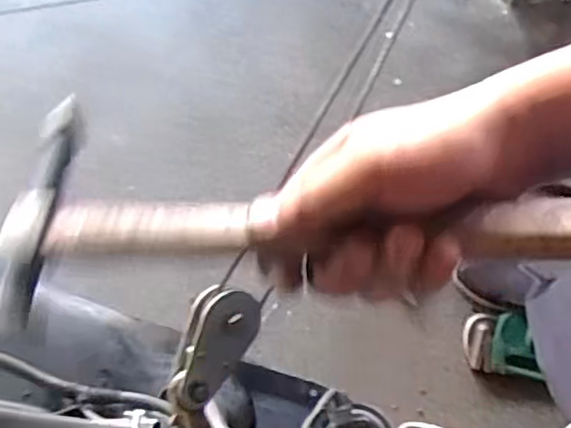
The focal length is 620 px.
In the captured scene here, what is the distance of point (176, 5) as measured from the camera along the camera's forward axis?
1586mm

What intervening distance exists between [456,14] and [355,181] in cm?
135.5

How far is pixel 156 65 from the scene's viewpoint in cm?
151.1

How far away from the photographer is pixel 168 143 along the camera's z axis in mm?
1434

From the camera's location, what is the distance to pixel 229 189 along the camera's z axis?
1.41 meters

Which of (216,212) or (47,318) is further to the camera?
(47,318)

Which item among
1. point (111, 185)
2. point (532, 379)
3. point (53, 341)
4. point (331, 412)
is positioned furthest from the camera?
point (111, 185)

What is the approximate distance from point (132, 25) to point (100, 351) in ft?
3.88

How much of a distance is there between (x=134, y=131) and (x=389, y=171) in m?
1.25

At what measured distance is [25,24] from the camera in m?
1.59

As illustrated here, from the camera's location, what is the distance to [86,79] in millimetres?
1537

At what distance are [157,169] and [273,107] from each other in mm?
304

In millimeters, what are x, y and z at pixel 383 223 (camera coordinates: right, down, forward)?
(45, 4, 283)

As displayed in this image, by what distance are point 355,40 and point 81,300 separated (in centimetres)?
108.6

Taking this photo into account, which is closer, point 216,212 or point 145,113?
point 216,212

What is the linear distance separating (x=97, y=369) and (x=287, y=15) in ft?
3.81

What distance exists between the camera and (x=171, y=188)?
1425 millimetres

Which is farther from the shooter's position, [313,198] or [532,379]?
[532,379]

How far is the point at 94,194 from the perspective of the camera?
1.38m

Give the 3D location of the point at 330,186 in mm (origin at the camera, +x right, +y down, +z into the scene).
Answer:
(20, -12, 278)

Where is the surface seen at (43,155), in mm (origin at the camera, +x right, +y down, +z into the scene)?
(-140, -34, 362)

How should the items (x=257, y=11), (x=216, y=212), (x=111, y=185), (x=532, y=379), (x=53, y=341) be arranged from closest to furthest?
(x=216, y=212) < (x=53, y=341) < (x=532, y=379) < (x=111, y=185) < (x=257, y=11)

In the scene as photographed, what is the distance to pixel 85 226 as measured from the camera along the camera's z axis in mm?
335
